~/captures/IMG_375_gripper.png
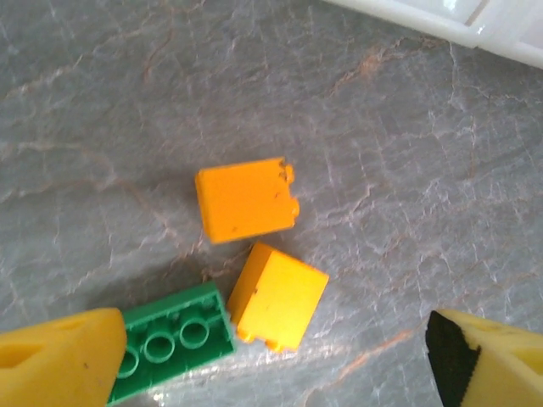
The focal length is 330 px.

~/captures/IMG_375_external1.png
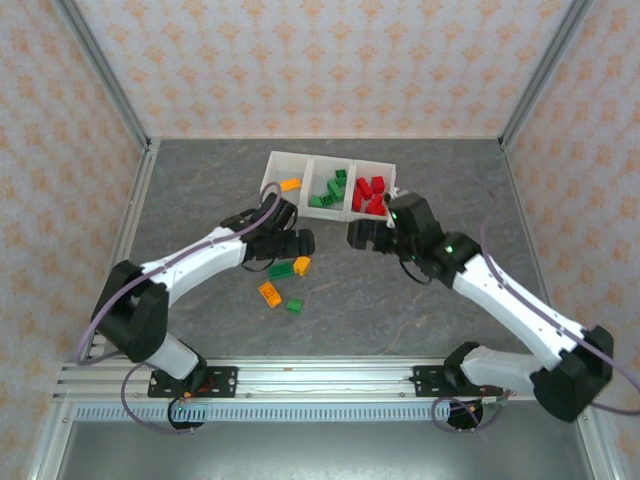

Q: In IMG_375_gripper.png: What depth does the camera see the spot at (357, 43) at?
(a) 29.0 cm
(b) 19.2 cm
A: (b) 19.2 cm
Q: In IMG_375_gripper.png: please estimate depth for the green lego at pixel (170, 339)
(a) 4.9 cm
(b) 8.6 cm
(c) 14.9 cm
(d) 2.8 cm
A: (c) 14.9 cm
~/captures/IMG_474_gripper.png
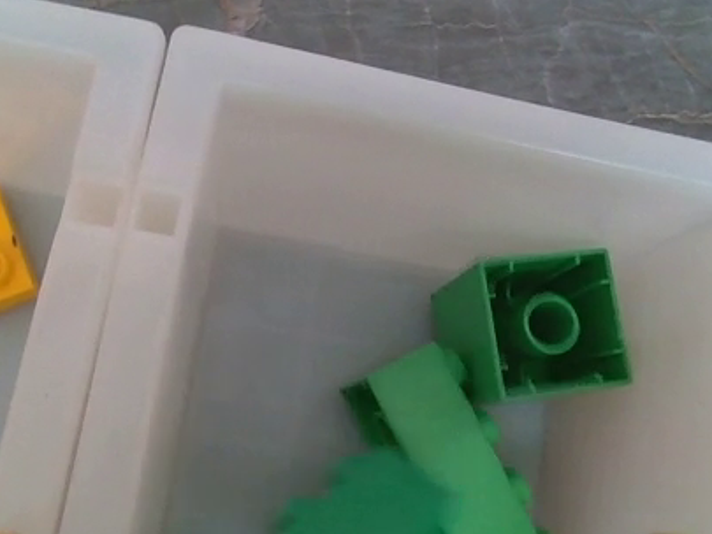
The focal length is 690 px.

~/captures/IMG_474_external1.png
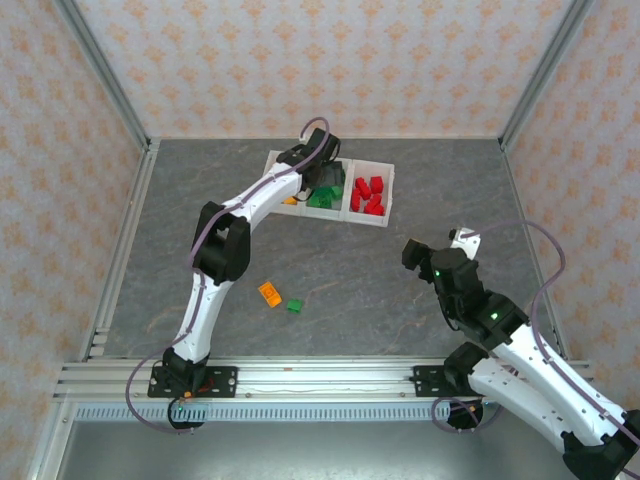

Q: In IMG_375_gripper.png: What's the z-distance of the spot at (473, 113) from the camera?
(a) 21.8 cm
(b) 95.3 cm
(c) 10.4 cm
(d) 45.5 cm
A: (a) 21.8 cm
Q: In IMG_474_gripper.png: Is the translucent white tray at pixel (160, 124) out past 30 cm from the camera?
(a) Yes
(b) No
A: (b) No
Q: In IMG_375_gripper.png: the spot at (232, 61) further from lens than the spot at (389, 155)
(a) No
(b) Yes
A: (a) No
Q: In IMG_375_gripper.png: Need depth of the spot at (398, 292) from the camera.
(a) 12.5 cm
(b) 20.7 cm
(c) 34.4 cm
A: (b) 20.7 cm
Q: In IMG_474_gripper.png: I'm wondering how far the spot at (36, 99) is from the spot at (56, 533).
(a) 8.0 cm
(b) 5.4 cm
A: (a) 8.0 cm
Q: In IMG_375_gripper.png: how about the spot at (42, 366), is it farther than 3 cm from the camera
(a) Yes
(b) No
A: (a) Yes
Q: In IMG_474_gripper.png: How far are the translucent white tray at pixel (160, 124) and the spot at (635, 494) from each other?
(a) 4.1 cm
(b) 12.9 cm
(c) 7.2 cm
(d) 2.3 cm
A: (b) 12.9 cm
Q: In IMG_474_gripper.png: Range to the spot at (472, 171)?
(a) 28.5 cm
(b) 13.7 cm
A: (b) 13.7 cm
